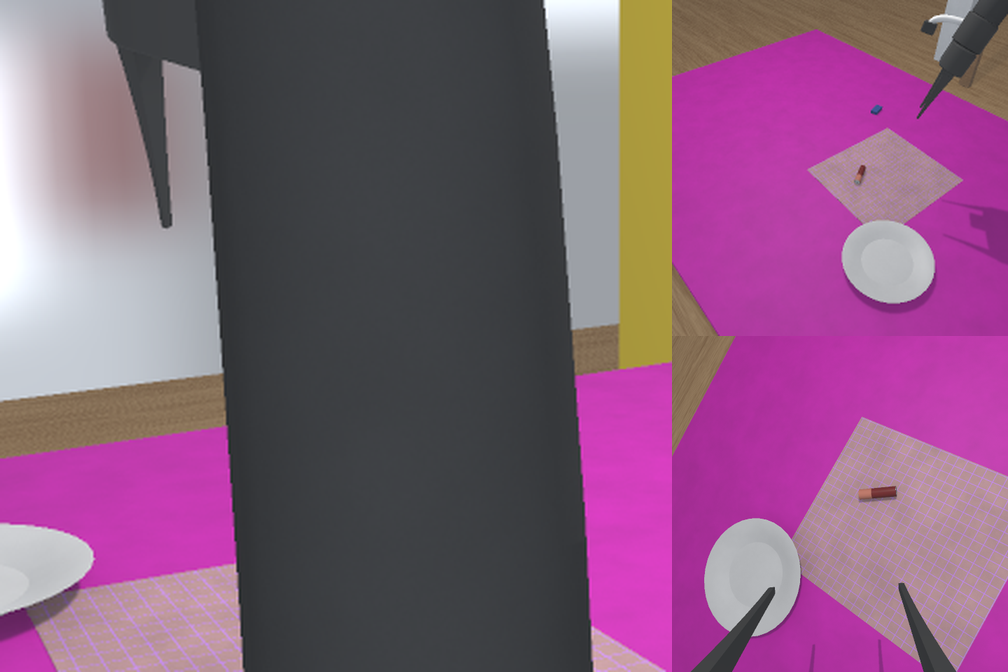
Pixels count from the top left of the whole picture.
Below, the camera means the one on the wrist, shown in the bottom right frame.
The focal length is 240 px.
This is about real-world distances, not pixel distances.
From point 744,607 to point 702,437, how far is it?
0.406 meters

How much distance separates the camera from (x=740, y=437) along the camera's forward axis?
1.822 feet

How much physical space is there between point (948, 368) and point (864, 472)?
24.1 cm

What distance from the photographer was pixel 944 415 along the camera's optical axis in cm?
40.4

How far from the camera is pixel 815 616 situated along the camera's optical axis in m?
0.420

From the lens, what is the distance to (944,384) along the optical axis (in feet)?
1.360

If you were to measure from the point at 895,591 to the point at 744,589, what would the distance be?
0.957 feet

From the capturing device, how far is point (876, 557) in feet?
1.314

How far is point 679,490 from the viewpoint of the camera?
1.933ft

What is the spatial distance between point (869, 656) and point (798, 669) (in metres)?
0.129

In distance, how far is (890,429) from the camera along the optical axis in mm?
434

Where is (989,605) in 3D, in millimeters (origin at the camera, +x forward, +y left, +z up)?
(331, -219, -147)

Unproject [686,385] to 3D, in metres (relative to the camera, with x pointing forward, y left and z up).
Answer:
(1.877, 1.144, 0.889)

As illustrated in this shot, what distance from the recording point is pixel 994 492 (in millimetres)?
355

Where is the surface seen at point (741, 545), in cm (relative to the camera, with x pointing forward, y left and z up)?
(49.2, 19.6, -8.3)

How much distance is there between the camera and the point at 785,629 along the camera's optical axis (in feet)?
1.424

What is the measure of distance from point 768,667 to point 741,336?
0.746 metres
